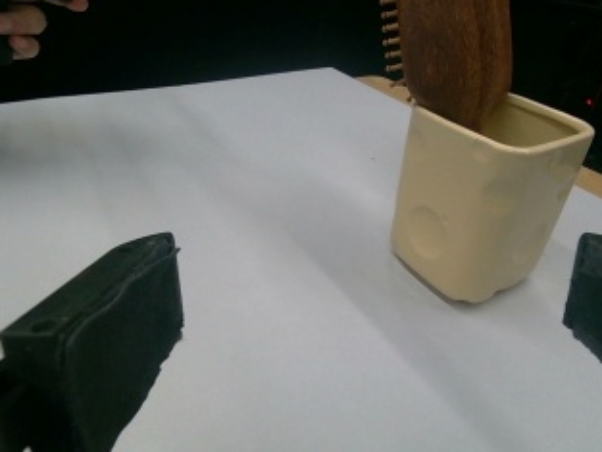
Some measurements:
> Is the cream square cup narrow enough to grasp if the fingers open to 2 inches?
no
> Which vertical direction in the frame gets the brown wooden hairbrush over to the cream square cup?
down
